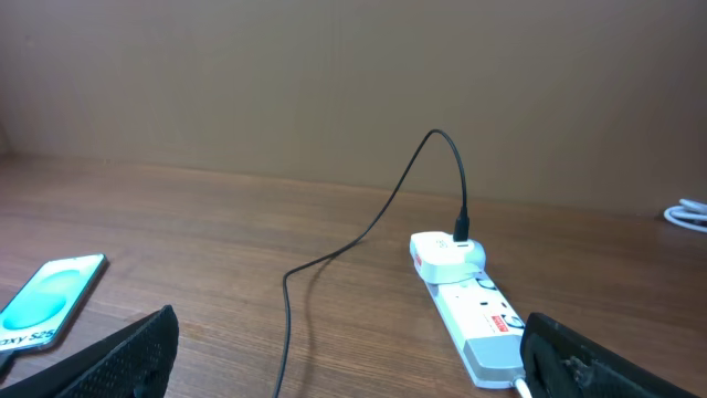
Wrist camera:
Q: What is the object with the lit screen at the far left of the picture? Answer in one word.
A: Phone
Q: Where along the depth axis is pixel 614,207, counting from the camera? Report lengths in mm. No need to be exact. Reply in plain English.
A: The z-distance from the camera to pixel 614,207 is 558 mm.
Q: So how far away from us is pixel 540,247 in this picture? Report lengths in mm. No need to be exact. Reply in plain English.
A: Pixel 540,247 is at a depth of 471 mm.
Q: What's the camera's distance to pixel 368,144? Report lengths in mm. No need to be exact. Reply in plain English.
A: Along the camera's viewing axis, pixel 368,144 is 620 mm out.
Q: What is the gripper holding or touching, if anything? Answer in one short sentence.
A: The gripper does not appear to be holding anything.
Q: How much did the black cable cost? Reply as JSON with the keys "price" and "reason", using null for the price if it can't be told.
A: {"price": null, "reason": "The photo does not show what the cable cost."}
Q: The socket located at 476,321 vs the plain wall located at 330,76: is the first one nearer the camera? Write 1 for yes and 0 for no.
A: 1
